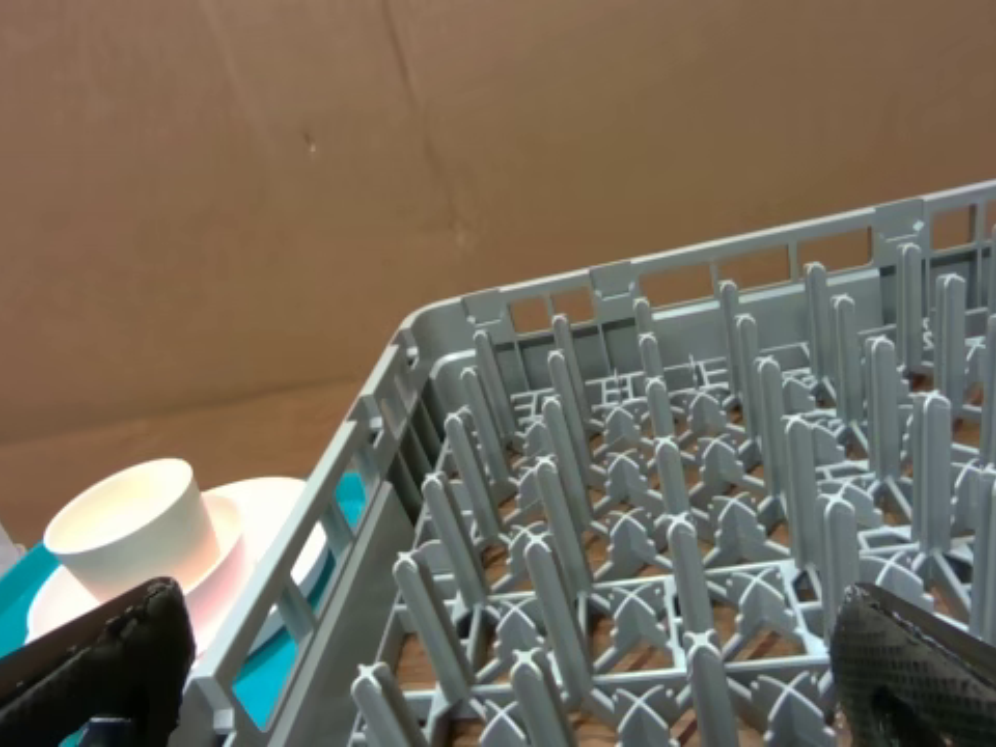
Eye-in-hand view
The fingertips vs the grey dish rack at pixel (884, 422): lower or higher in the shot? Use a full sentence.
The fingertips are lower in the shot.
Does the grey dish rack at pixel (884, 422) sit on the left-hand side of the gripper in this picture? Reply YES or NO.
NO
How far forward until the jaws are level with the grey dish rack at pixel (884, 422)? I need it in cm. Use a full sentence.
In the pointing direction, the distance still to close between the jaws and the grey dish rack at pixel (884, 422) is 22.3 centimeters.
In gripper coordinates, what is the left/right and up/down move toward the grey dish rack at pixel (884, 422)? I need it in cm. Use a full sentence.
The sideways and vertical offset from the gripper's axis to the grey dish rack at pixel (884, 422) is 18.6 centimeters to the right and 9.1 centimeters down.
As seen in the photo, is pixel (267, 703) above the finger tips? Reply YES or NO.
NO.
